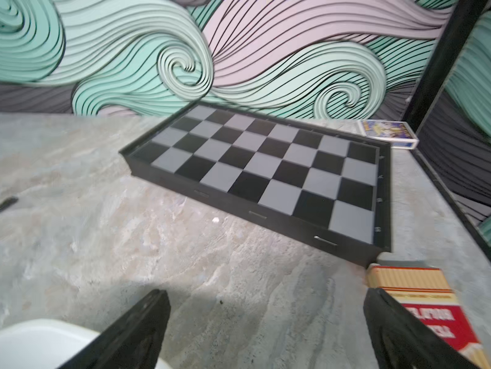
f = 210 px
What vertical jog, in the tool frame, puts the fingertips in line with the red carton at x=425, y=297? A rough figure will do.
down by 0.08 m
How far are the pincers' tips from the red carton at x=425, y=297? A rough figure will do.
0.17 m
